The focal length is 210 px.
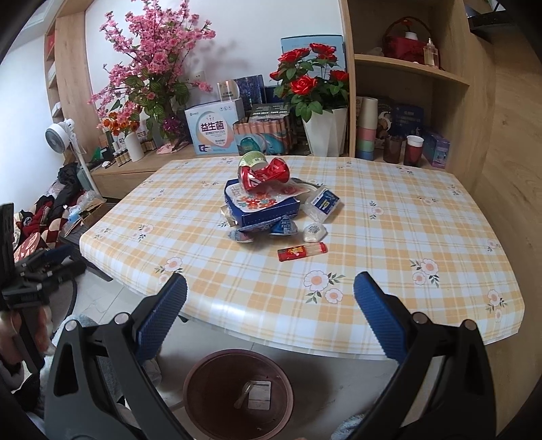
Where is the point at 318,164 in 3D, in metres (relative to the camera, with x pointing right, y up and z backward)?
(0.150, 0.166, -0.630)

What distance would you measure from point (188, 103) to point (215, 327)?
1.262m

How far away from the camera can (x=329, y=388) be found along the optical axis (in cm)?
50.2

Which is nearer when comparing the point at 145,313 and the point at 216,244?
the point at 145,313

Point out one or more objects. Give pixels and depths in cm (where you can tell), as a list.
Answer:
- small packet [302, 251]: 35.1 cm
- flat box [265, 216]

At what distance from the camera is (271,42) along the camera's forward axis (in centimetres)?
74.4

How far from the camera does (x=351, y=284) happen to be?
295 mm

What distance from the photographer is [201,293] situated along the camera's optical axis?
0.312m

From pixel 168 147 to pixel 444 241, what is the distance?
139.0 centimetres

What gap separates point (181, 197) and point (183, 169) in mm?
234

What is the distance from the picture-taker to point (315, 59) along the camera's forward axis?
19.64 inches

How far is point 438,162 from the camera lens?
0.601m

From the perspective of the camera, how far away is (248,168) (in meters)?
0.403

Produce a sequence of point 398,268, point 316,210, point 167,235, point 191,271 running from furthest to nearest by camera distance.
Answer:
point 167,235 → point 316,210 → point 191,271 → point 398,268

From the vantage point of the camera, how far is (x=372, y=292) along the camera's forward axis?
8.8 cm

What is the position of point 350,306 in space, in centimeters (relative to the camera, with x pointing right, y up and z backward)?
(11.4, -12.9, -26.5)

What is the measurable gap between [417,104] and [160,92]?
51.56 inches

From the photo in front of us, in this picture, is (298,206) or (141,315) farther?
(298,206)
